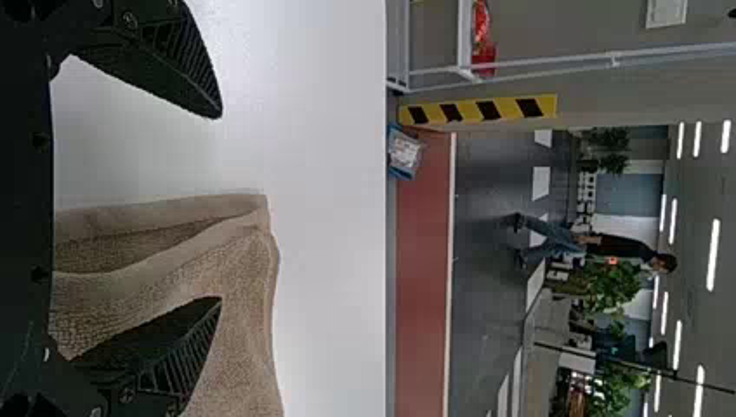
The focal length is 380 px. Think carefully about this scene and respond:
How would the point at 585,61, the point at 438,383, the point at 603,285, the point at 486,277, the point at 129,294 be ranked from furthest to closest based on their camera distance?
the point at 603,285 → the point at 486,277 → the point at 438,383 → the point at 585,61 → the point at 129,294

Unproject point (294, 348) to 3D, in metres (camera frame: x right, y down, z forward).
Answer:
(-0.060, 0.115, 0.306)

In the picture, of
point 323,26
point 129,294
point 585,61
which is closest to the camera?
point 129,294

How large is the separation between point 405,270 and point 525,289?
4.297 metres

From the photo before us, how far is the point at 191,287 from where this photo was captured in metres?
0.209

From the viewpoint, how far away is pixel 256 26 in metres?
0.250

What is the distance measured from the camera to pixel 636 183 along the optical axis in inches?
495.78

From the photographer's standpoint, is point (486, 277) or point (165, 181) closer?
point (165, 181)

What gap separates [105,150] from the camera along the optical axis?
182 millimetres

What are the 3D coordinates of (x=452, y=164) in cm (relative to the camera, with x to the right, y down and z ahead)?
(64.9, -33.1, 291.2)

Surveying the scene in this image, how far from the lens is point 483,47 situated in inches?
63.78

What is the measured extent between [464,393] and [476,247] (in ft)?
4.554

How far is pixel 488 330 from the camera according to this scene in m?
4.151

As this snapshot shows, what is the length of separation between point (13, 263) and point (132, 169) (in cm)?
10.7

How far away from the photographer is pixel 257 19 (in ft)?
0.823

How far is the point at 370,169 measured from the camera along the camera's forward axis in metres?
0.375

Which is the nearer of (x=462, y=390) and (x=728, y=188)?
(x=462, y=390)

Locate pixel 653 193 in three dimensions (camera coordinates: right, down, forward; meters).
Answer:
(9.467, -0.439, 12.353)

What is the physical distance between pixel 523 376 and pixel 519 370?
0.857 ft

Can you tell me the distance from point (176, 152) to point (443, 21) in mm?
1960

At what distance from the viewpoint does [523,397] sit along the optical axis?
6.076m

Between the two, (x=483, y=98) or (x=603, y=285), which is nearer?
(x=483, y=98)

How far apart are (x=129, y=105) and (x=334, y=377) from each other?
28.4cm
